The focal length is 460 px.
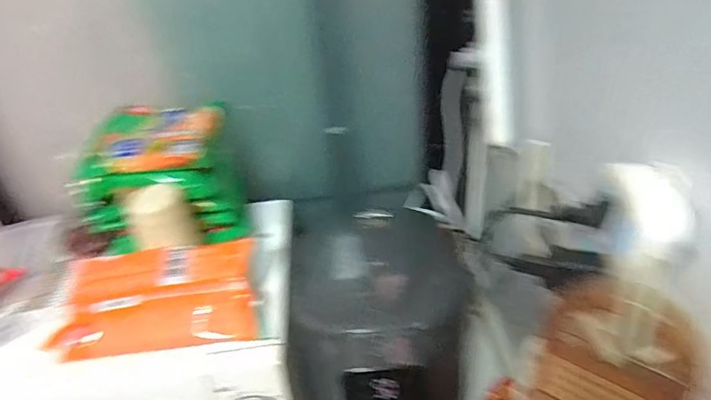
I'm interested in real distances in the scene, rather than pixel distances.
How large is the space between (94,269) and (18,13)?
1.454 ft

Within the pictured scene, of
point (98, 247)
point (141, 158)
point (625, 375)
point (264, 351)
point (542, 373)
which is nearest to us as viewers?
point (625, 375)

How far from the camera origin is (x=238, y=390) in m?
0.51

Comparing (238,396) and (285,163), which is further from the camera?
(285,163)

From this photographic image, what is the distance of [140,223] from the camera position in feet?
1.86

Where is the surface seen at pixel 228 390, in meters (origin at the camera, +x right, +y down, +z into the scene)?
(-0.138, 0.206, 0.503)

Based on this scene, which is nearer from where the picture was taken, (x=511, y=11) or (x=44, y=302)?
(x=511, y=11)

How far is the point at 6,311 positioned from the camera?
57.9 cm

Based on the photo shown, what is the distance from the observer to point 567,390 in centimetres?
36.5

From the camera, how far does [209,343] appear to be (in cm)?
51.8

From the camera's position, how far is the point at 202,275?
540mm

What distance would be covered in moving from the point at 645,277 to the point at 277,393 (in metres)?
0.38

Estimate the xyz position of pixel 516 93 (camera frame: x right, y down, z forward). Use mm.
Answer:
(199, -133, 559)

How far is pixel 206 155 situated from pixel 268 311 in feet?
0.68

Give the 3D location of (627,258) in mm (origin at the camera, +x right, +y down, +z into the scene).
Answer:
(187, 40, 309)

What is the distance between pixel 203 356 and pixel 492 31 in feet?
1.66

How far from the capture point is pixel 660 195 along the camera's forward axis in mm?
298

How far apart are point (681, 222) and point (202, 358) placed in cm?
47.3

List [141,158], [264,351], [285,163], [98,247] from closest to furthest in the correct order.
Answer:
[264,351]
[141,158]
[98,247]
[285,163]

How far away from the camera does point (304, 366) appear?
0.55 m

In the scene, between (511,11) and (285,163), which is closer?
(511,11)

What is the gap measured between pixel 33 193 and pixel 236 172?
38.3 cm

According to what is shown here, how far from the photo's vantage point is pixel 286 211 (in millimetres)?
763
